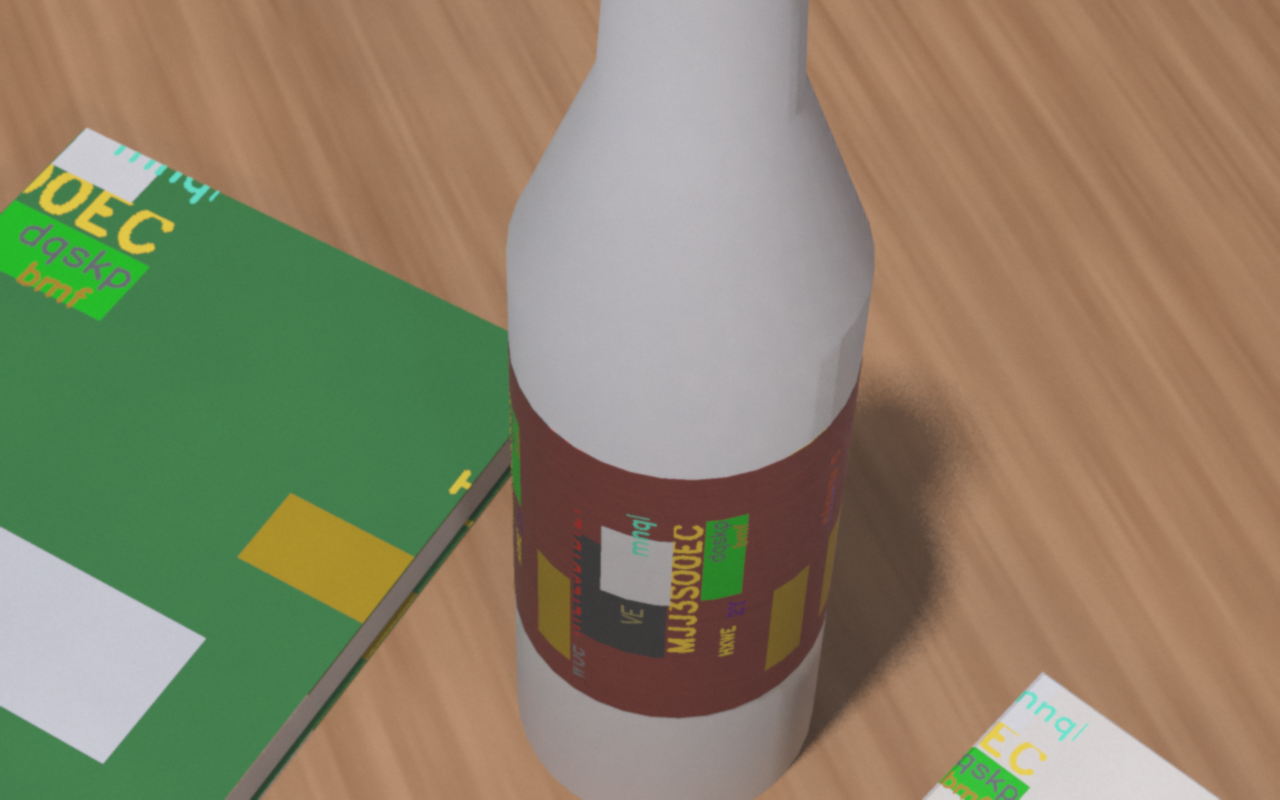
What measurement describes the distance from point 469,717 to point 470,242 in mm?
126

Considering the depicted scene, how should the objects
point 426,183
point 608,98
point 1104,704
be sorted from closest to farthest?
point 608,98
point 1104,704
point 426,183

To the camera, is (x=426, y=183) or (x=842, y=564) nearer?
(x=842, y=564)

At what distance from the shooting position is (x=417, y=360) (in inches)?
22.91

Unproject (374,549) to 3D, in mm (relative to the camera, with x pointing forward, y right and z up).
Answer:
(552, -54, -30)

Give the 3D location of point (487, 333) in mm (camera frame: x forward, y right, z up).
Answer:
(587, -33, 14)

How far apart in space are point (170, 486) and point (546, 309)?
160 mm

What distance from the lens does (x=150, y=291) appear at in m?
0.592

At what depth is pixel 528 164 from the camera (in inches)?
25.09

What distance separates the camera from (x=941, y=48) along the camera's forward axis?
664 millimetres

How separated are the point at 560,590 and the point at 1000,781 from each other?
0.084 metres

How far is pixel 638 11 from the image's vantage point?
383mm

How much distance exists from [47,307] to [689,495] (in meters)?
0.202

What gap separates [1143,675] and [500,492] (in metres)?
0.140

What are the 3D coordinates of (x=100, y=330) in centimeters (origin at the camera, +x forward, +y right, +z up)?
(58.5, -11.7, 1.5)

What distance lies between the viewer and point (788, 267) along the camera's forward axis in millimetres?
415

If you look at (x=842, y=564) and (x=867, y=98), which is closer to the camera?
(x=842, y=564)

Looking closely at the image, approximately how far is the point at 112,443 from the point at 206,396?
0.022 meters

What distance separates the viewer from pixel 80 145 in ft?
2.027

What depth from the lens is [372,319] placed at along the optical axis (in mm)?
589

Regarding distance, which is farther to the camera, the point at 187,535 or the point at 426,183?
the point at 426,183

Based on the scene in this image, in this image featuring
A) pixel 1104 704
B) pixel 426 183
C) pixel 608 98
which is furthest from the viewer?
pixel 426 183

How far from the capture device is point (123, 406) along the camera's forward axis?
1.879 ft
